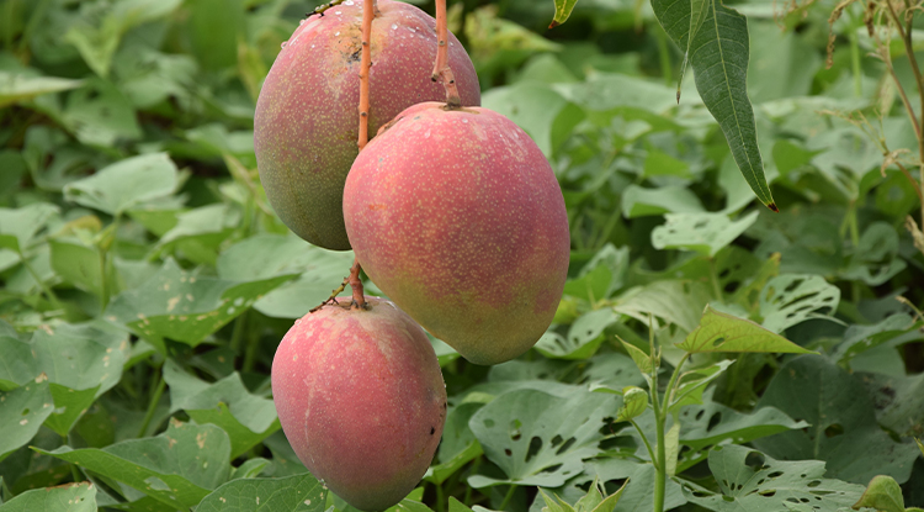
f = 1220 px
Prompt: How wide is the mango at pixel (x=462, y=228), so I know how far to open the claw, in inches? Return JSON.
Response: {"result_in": 3.3}

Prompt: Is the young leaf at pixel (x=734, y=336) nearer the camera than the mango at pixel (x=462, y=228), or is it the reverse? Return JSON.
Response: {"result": "mango"}

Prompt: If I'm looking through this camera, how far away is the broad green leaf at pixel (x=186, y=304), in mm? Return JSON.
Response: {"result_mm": 862}

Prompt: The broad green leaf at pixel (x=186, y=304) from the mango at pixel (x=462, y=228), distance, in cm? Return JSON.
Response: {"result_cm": 42.3}

